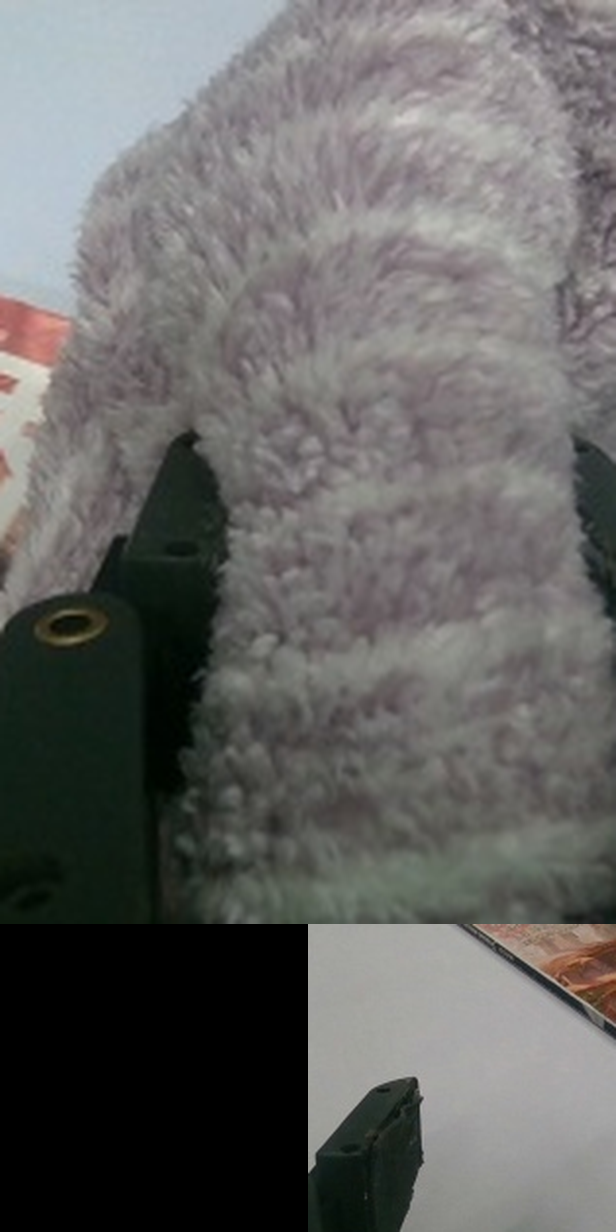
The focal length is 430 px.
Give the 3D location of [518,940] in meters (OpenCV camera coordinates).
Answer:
(0.031, -0.073, 0.226)

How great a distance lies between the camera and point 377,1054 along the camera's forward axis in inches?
7.09

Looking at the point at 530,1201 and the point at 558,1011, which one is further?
the point at 558,1011

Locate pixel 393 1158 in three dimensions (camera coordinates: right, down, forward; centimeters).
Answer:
(-1.3, 1.5, 8.0)

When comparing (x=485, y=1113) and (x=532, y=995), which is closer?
(x=485, y=1113)

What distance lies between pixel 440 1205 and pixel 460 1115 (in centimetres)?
3.6

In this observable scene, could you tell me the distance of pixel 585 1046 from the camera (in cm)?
18.1

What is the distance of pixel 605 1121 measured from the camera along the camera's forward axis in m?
0.154

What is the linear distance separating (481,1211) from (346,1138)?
0.073 m

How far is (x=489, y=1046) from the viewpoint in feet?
0.598

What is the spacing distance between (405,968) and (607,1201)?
151mm

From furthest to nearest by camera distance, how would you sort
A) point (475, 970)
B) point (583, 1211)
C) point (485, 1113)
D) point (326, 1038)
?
point (475, 970), point (326, 1038), point (485, 1113), point (583, 1211)

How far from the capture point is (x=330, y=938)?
0.241 m

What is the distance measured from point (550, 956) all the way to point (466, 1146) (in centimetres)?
11.8

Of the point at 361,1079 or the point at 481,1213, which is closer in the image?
the point at 481,1213

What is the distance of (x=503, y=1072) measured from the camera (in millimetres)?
172

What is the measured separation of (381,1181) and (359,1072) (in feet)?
0.347

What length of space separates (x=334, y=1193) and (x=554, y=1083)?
0.377 feet

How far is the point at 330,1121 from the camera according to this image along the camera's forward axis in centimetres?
15.8

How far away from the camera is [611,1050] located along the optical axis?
17.9 cm

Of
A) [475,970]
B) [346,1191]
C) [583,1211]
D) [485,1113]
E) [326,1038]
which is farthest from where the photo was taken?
[475,970]

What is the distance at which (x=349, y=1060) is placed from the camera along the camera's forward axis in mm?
179

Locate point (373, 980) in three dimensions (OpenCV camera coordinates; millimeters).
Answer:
(-43, -48, 215)
